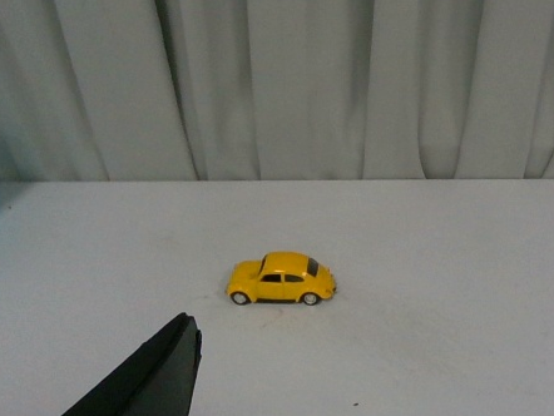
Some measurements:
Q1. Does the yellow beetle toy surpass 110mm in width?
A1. No.

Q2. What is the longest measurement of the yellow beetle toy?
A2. Approximately 98mm.

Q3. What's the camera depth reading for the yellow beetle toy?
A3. Approximately 458mm.

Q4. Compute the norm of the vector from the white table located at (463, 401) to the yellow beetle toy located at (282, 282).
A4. Estimated: 184mm.

